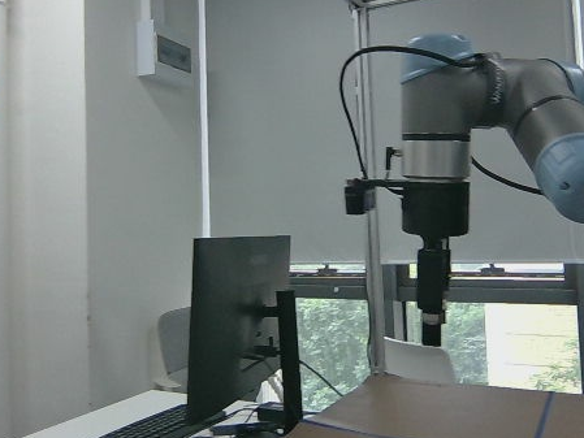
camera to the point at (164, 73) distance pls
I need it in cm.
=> about 273.9 cm
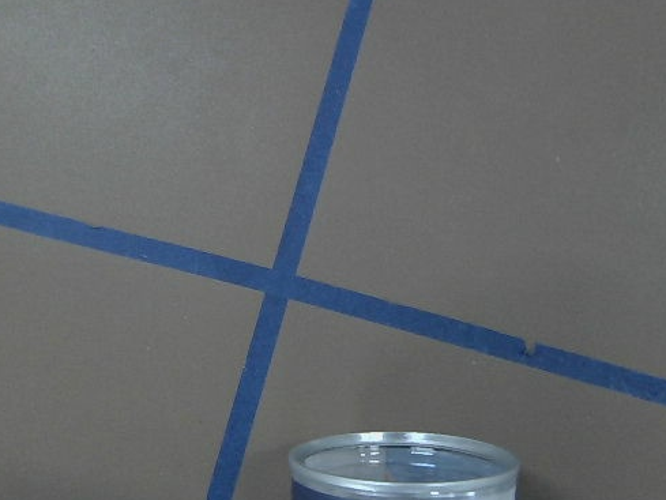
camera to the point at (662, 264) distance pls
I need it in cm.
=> about 25.9 cm
